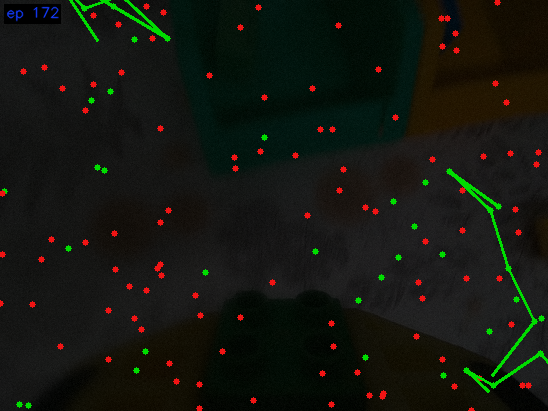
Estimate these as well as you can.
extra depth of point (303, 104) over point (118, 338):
0.034 m
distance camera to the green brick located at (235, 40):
0.204 m
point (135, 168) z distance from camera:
0.219 m
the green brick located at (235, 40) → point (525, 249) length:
0.239 m
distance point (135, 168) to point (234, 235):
0.078 m
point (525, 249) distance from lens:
0.228 m
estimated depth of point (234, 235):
0.216 m
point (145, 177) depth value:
0.218 m
